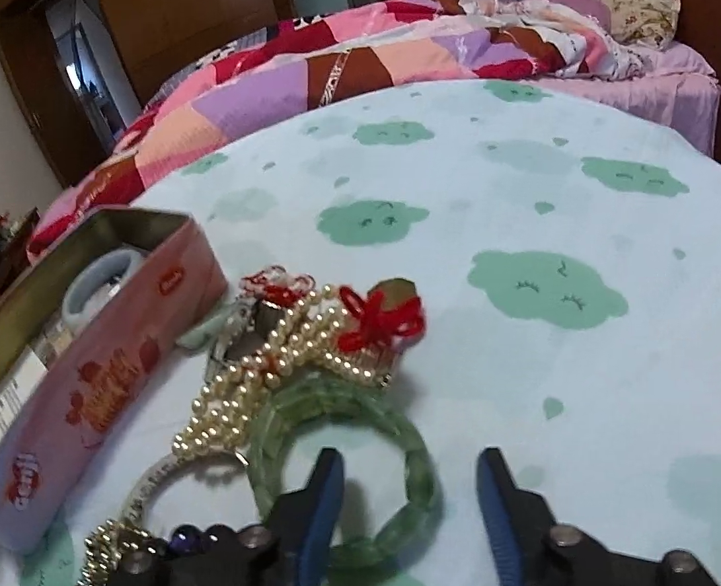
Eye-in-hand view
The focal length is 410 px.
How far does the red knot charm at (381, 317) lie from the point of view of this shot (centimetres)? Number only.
15.3
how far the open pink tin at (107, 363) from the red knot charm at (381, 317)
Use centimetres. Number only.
13.1
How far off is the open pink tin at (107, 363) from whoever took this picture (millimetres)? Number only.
163
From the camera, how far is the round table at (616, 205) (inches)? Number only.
7.5
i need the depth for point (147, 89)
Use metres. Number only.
2.584
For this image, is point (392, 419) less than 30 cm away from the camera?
yes
